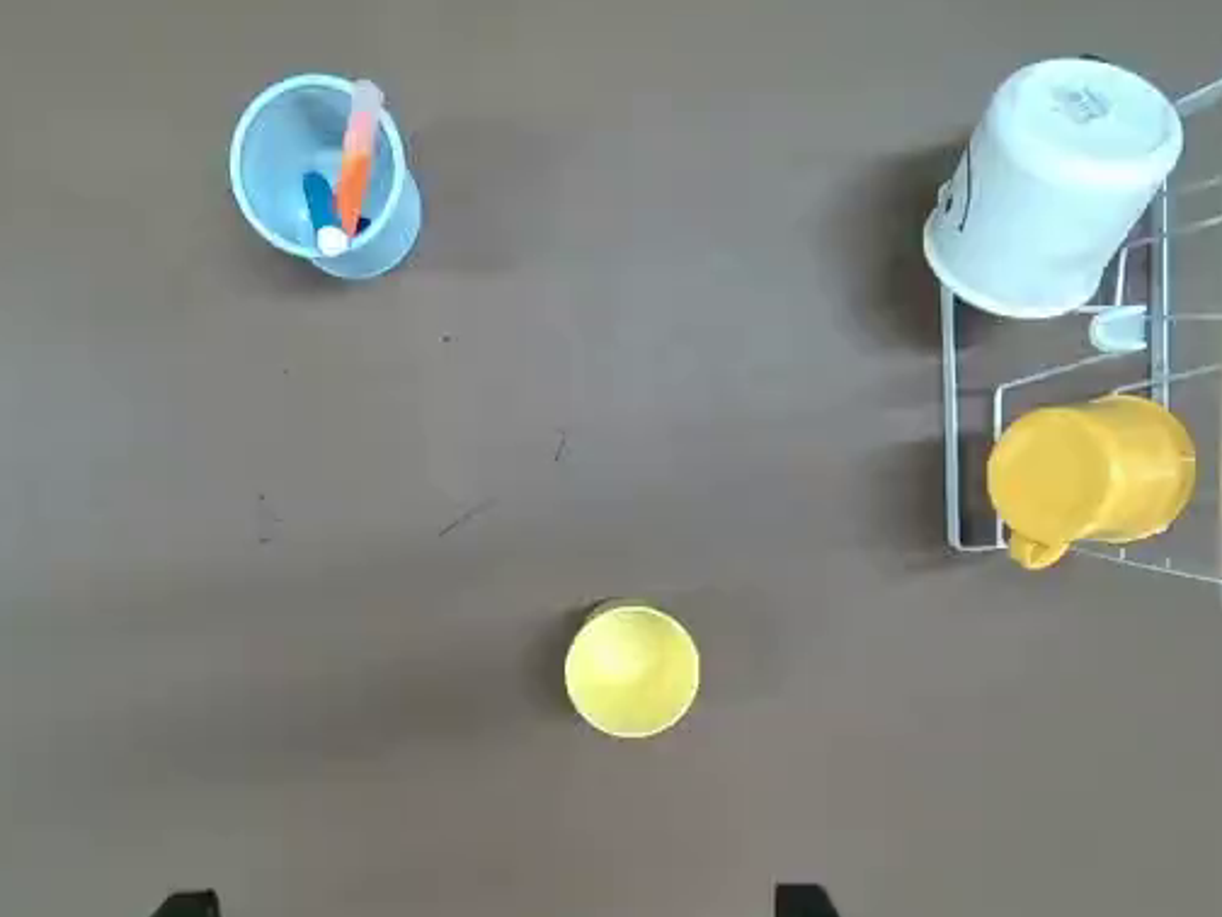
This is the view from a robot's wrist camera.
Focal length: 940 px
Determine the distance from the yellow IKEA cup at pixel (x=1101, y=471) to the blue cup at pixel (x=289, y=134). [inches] 17.6 inches
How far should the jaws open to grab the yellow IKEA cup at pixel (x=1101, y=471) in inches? 3.9 inches
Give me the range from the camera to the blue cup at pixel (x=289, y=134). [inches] 20.0 inches
